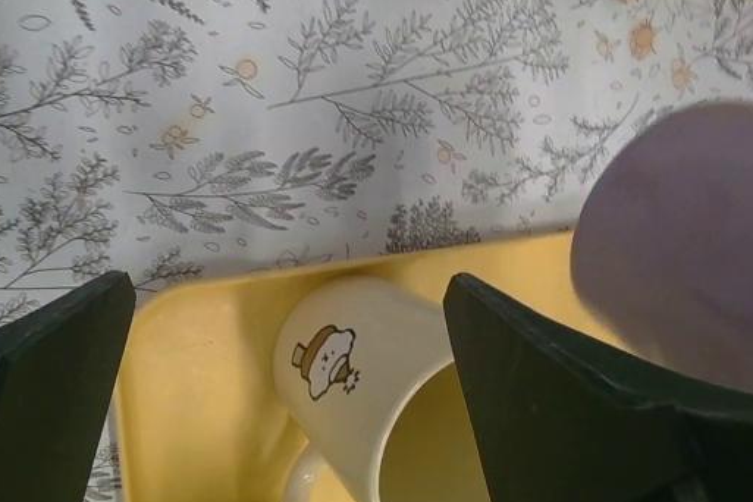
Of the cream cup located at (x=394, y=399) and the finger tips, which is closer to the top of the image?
The finger tips
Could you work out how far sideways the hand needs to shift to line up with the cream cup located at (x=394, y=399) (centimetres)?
Right 3.2 centimetres
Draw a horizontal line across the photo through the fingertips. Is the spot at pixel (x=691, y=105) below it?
No
